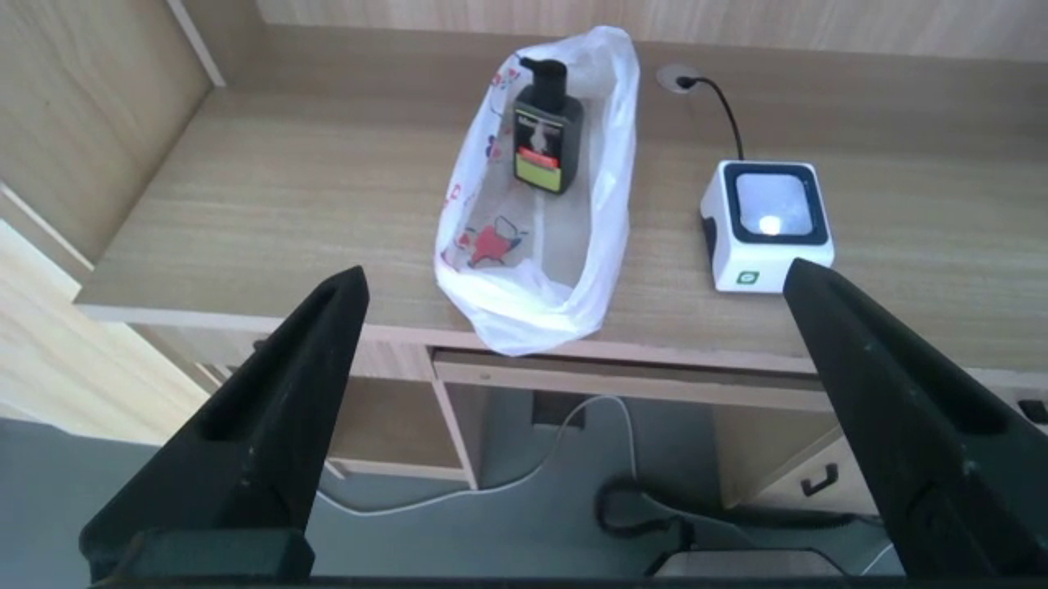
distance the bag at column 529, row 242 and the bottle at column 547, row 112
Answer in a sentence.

The Euclidean distance from the bag at column 529, row 242 to the bottle at column 547, row 112 measures 12.2 centimetres.

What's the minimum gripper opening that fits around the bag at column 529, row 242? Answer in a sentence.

To fit around the bag at column 529, row 242, the fingers should spread 15.2 centimetres.

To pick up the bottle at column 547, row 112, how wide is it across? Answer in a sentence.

The bottle at column 547, row 112 measures 6.2 centimetres across.

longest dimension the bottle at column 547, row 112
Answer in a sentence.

The true length of the bottle at column 547, row 112, not its pixel size, is 12.7 centimetres.

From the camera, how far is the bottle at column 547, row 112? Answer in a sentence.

The camera sees the bottle at column 547, row 112 at a depth of 49.8 centimetres.

